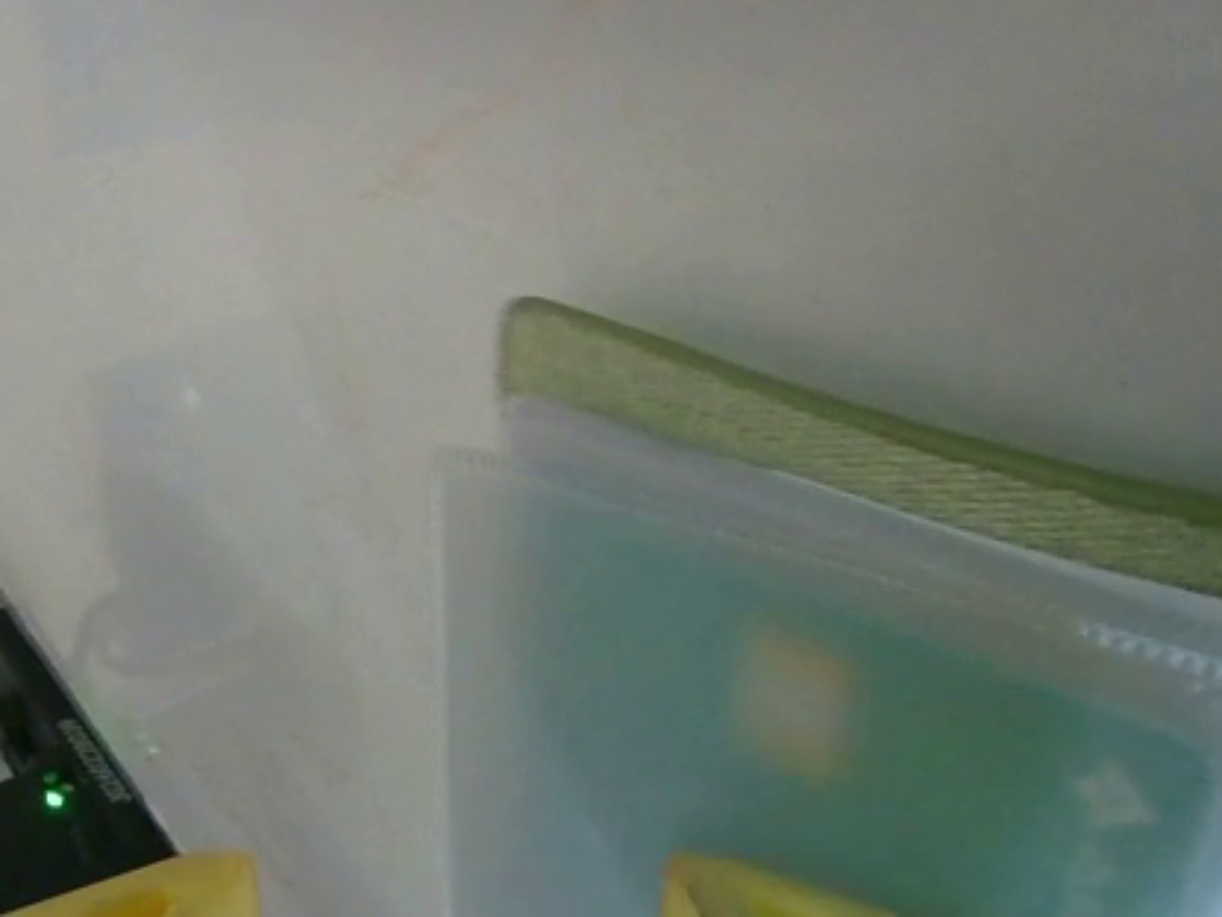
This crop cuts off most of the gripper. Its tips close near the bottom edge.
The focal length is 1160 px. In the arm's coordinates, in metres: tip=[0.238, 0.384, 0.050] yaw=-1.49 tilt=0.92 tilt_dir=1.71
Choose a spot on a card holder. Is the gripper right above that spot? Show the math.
Card holder: at (920, 465)
Going straight down, the gripper lands at: (732, 743)
Gap right in the picture ~ 0.013 m
Gap up in the picture ~ 0.036 m
Picture right, in the arm's axes = (cos(yaw), sin(yaw)) = (cos(-1.49), sin(-1.49)) = (0.081, -0.997)
Picture up, in the arm's axes = (-sin(yaw), cos(yaw)) = (0.997, 0.081)
Move = gap right * picture right + gap up * picture up = 0.013 * (0.081, -0.997) + 0.036 * (0.997, 0.081) = (0.037, -0.010) m
New position = tip + move = (0.238, 0.384) + (0.037, -0.010) = (0.275, 0.374) m
Distance to move = sqrt(0.037**2 + (-0.010)**2) = 0.038 m
Lined up (within 0.02 m)? 0.038 >= 0.02, so no
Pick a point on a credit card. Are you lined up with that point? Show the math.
Credit card: at (891, 715)
Going straight down, the gripper lands at: (732, 743)
Gap right in the picture ~ 0.015 m
Gap up in the picture ~ 0.014 m
Picture right, in the arm's axes = (cos(yaw), sin(yaw)) = (cos(-1.49), sin(-1.49)) = (0.081, -0.997)
Picture up, in the arm's axes = (-sin(yaw), cos(yaw)) = (0.997, 0.081)
Move = gap right * picture right + gap up * picture up = 0.015 * (0.081, -0.997) + 0.014 * (0.997, 0.081) = (0.015, -0.014) m
New position = tip + move = (0.238, 0.384) + (0.015, -0.014) = (0.253, 0.370) m
Distance to move = sqrt(0.015**2 + (-0.014)**2) = 0.021 m
Lined up (within 0.02 m)? 0.021 >= 0.02, so no
